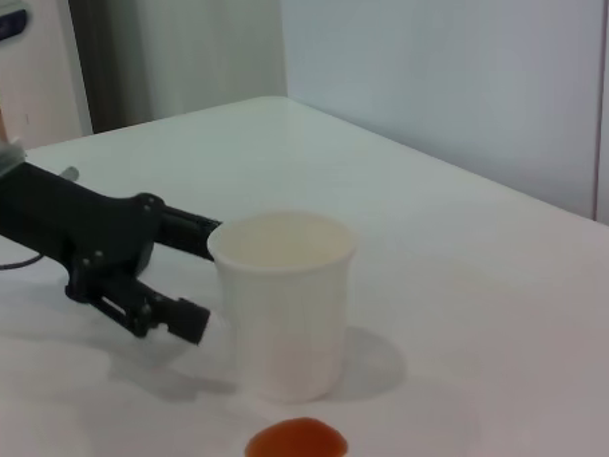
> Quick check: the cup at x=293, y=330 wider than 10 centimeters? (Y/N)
N
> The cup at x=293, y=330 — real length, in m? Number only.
0.101
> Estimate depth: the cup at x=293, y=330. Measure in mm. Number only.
411
